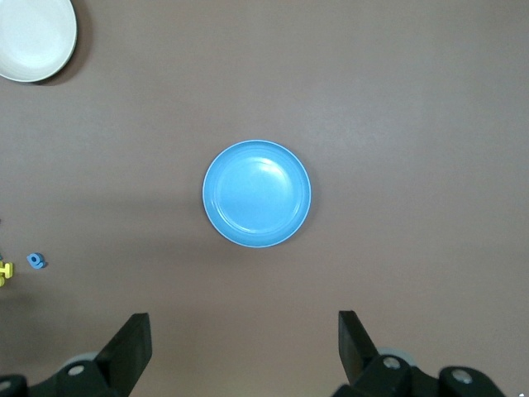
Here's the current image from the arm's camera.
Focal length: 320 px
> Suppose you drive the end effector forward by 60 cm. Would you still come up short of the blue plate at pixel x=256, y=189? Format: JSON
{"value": false}
